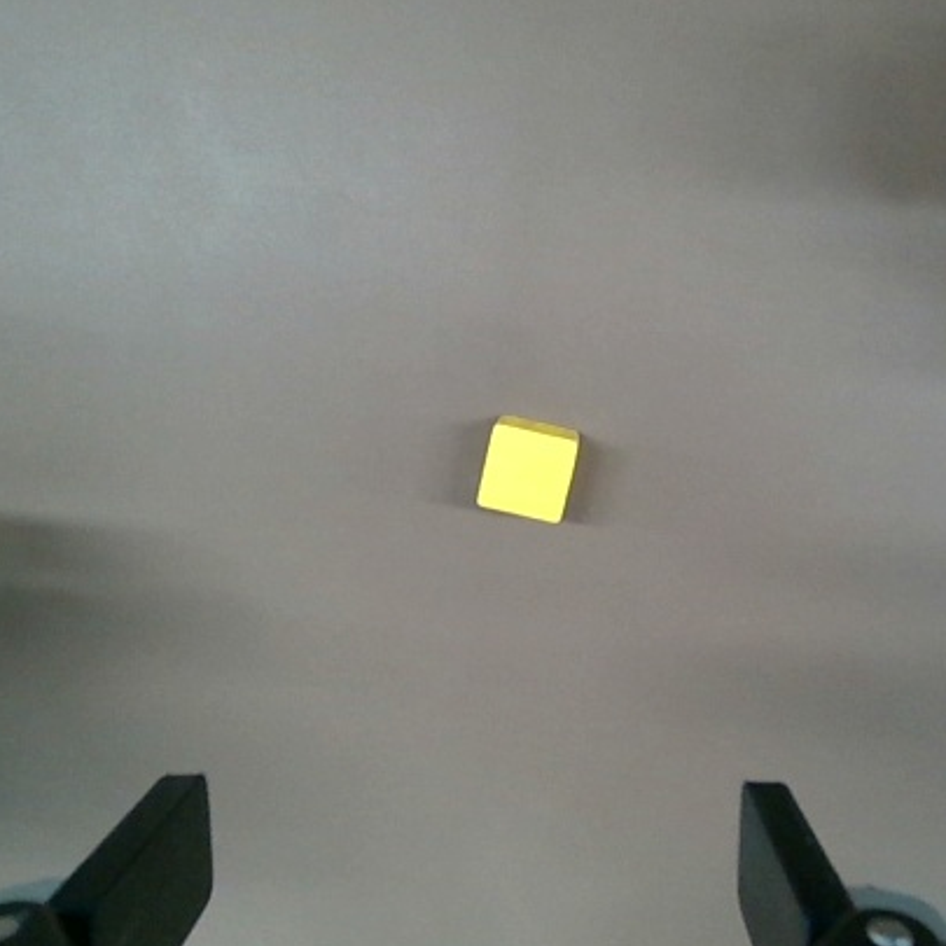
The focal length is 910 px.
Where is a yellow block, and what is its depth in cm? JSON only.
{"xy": [526, 468], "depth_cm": 51.8}
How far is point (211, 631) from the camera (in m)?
0.597
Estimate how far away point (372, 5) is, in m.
0.522
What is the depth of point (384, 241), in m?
0.546
